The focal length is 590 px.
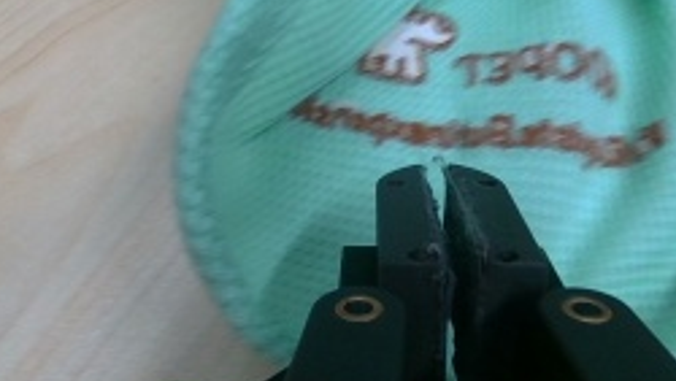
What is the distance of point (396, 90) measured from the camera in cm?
11.9

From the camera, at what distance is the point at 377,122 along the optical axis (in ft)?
0.38

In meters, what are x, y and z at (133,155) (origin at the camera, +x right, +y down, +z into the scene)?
(-0.044, -0.008, 0.130)

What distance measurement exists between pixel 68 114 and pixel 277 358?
0.248 ft

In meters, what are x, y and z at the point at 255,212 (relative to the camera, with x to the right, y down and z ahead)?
(-0.014, 0.004, 0.107)

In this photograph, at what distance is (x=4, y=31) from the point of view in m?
0.14

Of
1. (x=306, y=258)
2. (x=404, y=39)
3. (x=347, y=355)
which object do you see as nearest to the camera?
(x=347, y=355)

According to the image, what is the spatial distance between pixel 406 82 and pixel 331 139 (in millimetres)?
21

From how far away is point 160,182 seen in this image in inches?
5.02

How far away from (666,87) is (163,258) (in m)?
0.11

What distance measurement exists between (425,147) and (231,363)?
0.05 meters

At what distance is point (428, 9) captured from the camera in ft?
0.42

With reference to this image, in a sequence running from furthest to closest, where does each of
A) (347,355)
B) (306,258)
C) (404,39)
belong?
(404,39) > (306,258) > (347,355)

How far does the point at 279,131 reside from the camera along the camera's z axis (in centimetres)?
11.4

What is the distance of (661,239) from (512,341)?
0.05 meters

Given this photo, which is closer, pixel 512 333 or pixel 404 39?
pixel 512 333

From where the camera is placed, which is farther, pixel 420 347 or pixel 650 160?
pixel 650 160

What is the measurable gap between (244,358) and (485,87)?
0.229 ft

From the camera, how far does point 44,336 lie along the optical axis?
0.12 metres

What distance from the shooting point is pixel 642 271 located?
103mm

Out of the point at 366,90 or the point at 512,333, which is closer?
the point at 512,333

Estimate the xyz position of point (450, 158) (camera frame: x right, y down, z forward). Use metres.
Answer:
(0.022, -0.006, 0.112)

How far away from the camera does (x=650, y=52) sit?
0.420ft
